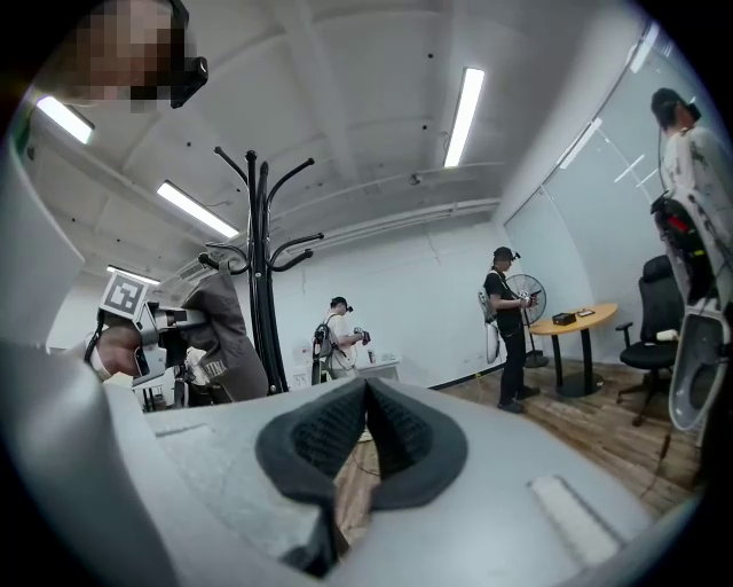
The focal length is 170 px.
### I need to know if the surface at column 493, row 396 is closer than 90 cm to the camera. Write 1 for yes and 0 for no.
0

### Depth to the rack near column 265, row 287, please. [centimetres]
36.1 cm

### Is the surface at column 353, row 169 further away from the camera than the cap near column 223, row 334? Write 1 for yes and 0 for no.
1

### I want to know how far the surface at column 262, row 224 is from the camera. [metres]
0.388 m

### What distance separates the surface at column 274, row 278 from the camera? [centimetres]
337.4 cm

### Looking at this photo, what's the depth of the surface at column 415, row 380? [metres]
2.606 m

